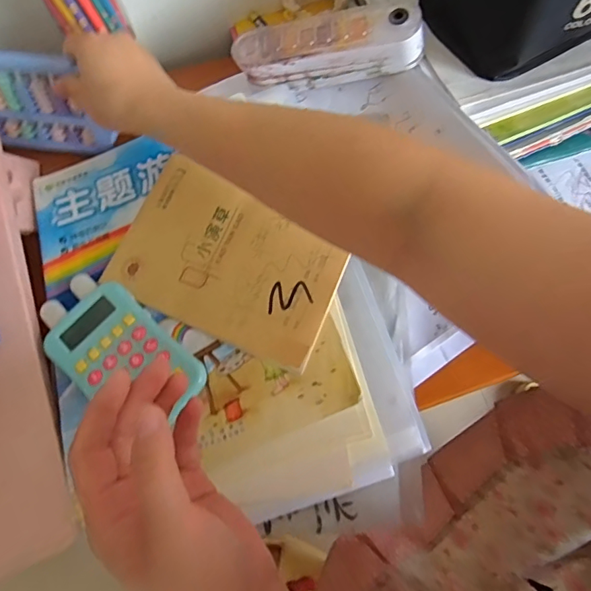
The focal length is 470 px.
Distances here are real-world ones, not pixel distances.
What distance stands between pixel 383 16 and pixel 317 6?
5.70 inches

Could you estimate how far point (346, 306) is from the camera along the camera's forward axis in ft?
1.247

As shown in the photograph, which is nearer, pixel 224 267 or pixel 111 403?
pixel 111 403

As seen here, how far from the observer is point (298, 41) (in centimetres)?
38.3

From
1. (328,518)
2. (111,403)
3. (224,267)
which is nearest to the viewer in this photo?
(111,403)

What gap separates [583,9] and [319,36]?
22.5cm

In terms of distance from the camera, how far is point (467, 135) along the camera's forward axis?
36.6 centimetres

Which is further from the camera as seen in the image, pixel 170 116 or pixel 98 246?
pixel 98 246

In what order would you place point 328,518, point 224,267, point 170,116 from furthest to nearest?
point 224,267
point 328,518
point 170,116

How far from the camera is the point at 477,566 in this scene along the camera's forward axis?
19.16 inches

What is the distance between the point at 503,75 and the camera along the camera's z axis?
1.262ft

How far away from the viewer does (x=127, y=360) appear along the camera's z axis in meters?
0.361

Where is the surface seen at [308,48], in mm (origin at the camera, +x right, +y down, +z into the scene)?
(11, -218, 384)

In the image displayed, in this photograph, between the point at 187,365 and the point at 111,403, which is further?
the point at 187,365

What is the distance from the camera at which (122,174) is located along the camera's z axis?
1.396 ft

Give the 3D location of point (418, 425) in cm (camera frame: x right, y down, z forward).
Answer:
(8.8, 8.8, 35.3)

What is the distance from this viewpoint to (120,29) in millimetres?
395

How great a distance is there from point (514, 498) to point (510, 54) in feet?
1.329

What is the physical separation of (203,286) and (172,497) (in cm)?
18.8

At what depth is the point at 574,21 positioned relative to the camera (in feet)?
1.202

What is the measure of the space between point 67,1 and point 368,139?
28.4 cm

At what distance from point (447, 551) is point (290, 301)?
1.054 ft

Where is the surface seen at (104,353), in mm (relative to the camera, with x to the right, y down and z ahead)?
(-138, 38, 362)
